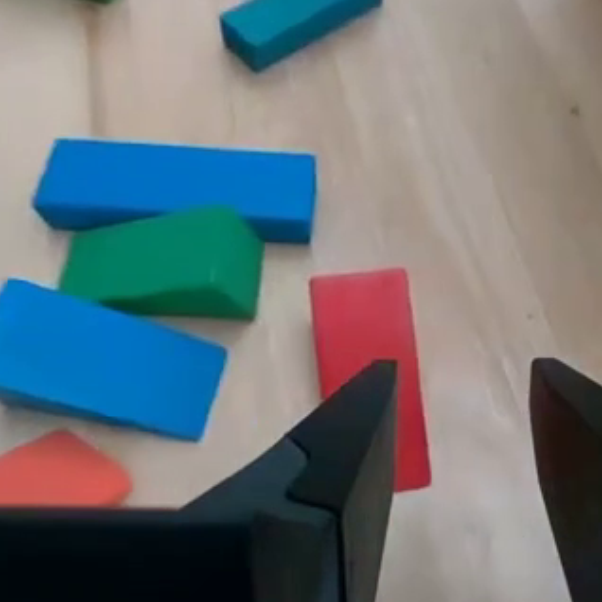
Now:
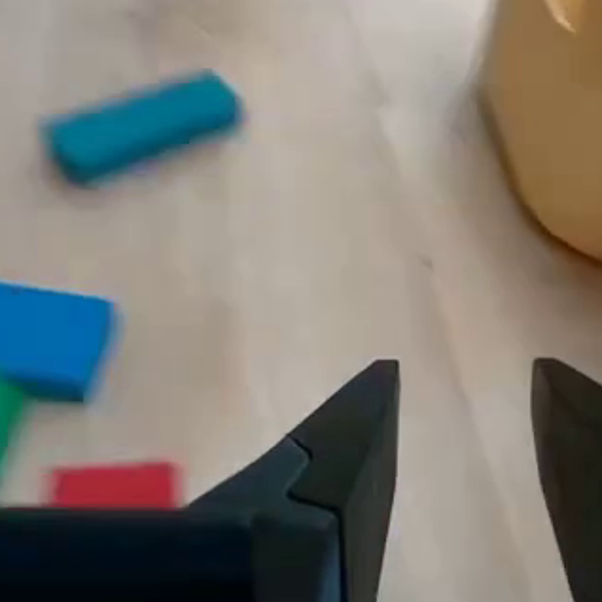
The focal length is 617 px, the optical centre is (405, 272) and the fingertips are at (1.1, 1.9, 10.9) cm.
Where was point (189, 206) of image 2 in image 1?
[353, 78]
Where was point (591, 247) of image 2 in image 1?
out of view
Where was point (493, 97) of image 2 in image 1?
out of view
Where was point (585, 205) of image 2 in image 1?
out of view
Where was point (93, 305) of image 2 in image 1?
[300, 160]
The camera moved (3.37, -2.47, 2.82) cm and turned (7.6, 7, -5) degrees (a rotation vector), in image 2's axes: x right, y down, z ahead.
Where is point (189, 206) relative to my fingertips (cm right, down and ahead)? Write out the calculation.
Match in image 1: (353, 78)
Lens distortion: small
With the camera's turn undone = (353, 78) rotated by (-7.6, -7, 5) degrees = (292, 156)
Parallax in x = 292 − 189 = 103 px
Pixels from centre = 292 − 405 = -113 px
Depth = (focal length × move right − pixels from centre × move ahead) ÷ parallax = (617 × 3.37 − (-113) × 2.82) ÷ 103 = (2079.29 − (-318.66)) ÷ 103 = 2397.95 ÷ 103 = 23.3 cm
Right of the camera = (x − centre x) × depth ÷ focal length = (189 − 405) × 23.3 ÷ 617 = -8.2 cm
Down from the camera = (y − centre y) × depth ÷ focal length = (206 − 272) × 23.3 ÷ 617 = -2.5 cm
Offset = (right, down, depth) − fingertips = (-8.2, -2.5, 23.3) − (1.1, 1.9, 10.9) = (-9.3, -4.4, 12.4) cm
Between the fingers? no
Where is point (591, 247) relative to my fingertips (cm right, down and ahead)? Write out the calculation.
Match in image 1: out of view, so can't triangulate
Depth by eye ≈ 25.4 cm
Right of the camera = (x − centre x) × depth ÷ focal length = (591 − 405) × 25.4 ÷ 617 = 7.7 cm
Down from the camera = (y − centre y) × depth ÷ focal length = (247 − 272) × 25.4 ÷ 617 = -1.0 cm
Offset = (right, down, depth) − fingertips = (7.7, -1.0, 25.4) − (1.1, 1.9, 10.9) = (6.6, -2.9, 14.5) cm
Between the fingers? no
